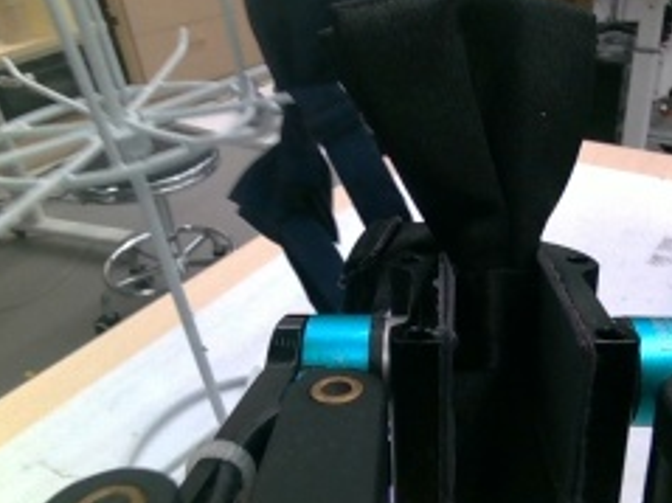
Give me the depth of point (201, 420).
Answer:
39.2 cm
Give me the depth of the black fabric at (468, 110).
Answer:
9.0 cm
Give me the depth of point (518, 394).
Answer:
9.3 cm
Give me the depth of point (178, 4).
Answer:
283.9 cm
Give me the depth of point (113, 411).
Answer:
41.0 cm
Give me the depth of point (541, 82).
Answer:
9.0 cm
